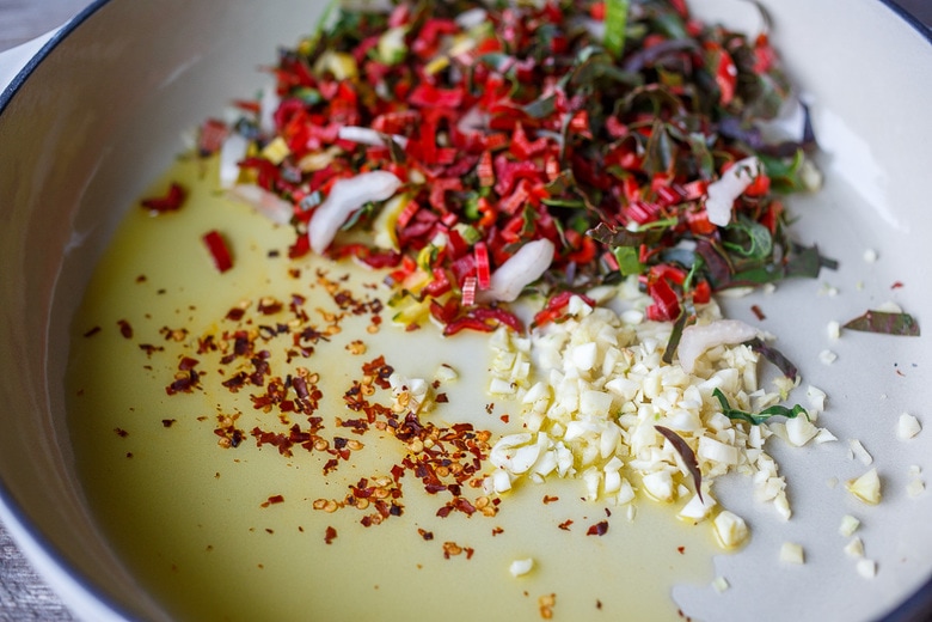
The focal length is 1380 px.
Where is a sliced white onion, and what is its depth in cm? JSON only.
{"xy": [348, 205], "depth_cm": 38.8}
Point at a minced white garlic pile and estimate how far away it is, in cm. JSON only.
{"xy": [623, 407], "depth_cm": 34.8}
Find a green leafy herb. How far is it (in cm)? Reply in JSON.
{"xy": [759, 415], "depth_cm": 34.5}
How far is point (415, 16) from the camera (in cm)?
43.1
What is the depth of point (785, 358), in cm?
36.2
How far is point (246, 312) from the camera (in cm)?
37.6
